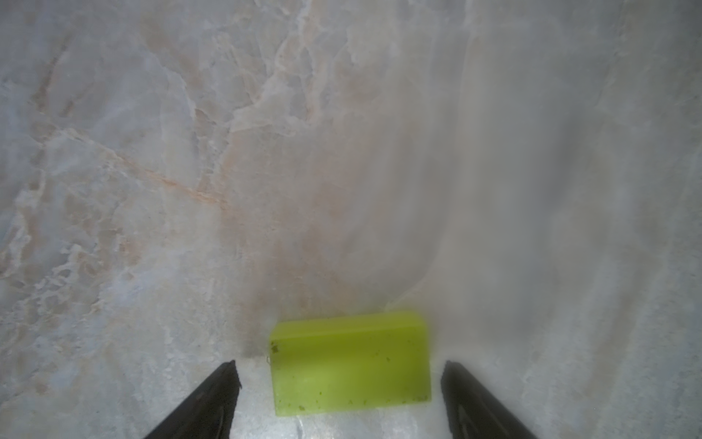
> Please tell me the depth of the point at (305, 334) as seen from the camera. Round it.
9 cm
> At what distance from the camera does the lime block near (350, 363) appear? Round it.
9 cm
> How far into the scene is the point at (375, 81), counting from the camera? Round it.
10 cm
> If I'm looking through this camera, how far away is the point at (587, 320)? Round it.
11 cm
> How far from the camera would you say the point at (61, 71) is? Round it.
10 cm
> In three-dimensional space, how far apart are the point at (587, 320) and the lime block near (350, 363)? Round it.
11 cm
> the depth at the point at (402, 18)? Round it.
10 cm
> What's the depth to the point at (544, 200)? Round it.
11 cm
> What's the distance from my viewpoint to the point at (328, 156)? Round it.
10 cm
